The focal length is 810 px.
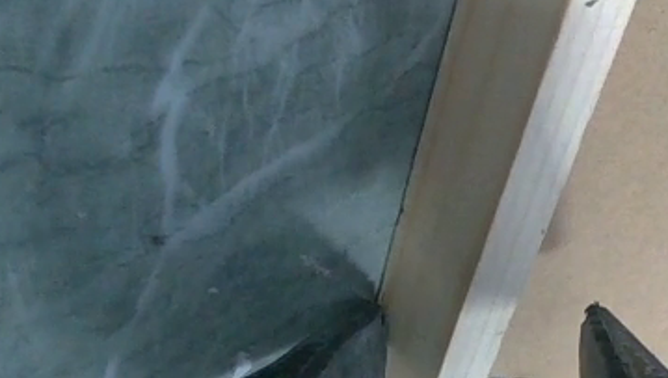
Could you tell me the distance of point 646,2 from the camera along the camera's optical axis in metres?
0.13

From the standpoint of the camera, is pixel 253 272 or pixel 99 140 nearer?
pixel 99 140

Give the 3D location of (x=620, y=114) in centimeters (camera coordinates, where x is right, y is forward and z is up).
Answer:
(5.2, 14.0, 1.4)

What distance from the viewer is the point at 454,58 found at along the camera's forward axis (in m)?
0.13

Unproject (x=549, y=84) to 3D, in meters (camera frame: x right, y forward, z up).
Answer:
(0.031, 0.114, 0.015)

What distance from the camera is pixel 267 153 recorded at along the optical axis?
0.389ft

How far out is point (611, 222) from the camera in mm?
160

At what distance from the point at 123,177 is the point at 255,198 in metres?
0.02

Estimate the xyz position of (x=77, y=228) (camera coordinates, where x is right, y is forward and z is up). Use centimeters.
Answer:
(-3.1, 11.0, -0.5)

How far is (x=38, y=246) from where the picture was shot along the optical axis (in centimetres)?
10.9

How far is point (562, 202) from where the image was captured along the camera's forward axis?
0.15m

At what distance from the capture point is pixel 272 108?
4.51 inches

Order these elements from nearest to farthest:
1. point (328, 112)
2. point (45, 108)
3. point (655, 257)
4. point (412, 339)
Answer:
1. point (45, 108)
2. point (328, 112)
3. point (412, 339)
4. point (655, 257)

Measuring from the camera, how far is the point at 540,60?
0.11 meters

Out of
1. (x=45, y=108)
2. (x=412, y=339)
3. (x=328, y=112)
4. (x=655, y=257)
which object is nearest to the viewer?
(x=45, y=108)

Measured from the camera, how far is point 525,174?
123 mm

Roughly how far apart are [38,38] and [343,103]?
0.04m

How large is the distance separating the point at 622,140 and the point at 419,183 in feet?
0.13

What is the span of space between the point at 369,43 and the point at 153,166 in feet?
0.11

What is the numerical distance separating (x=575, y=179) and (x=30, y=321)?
0.09 meters

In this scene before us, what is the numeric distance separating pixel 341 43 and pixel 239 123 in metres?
0.02
